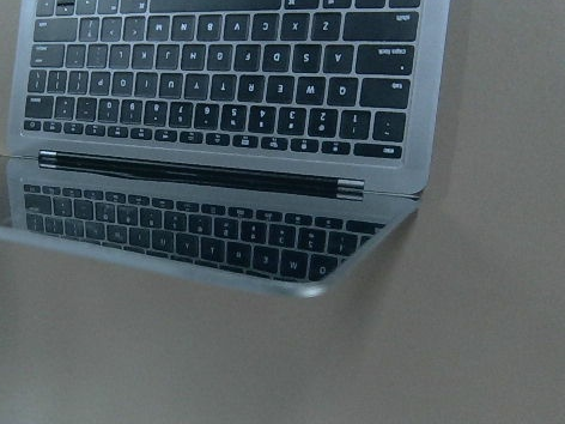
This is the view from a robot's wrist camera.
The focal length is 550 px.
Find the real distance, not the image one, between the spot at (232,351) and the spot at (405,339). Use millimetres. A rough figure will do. 107 mm
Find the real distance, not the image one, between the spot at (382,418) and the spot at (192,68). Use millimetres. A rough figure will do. 241 mm
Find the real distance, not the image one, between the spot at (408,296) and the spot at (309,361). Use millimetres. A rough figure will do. 71 mm
